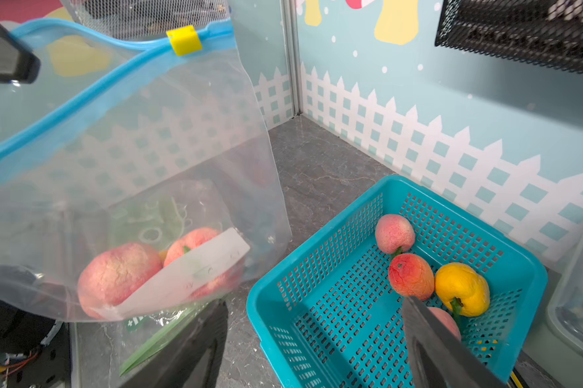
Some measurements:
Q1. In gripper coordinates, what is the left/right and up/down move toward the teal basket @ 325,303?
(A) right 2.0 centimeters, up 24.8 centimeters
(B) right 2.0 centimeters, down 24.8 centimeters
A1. (B) right 2.0 centimeters, down 24.8 centimeters

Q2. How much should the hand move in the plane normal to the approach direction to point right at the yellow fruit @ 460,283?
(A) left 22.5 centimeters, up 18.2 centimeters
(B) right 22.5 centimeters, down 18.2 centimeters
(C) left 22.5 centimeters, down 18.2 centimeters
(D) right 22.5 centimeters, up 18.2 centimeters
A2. (B) right 22.5 centimeters, down 18.2 centimeters

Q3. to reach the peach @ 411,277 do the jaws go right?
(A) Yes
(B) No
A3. (A) Yes

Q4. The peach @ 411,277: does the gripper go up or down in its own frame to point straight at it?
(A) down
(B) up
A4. (A) down

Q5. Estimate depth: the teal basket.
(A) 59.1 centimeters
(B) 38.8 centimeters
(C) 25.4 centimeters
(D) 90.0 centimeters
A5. (B) 38.8 centimeters

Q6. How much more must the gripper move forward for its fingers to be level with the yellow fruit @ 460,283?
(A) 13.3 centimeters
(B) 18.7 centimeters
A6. (B) 18.7 centimeters

